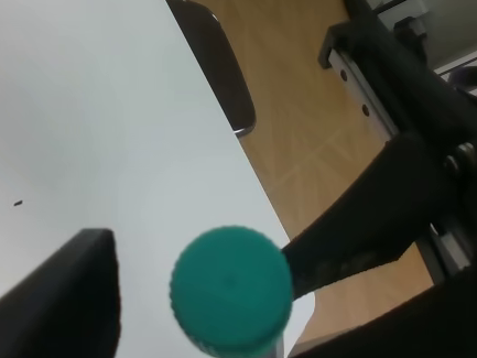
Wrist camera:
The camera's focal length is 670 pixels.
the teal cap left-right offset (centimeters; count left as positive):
1.1
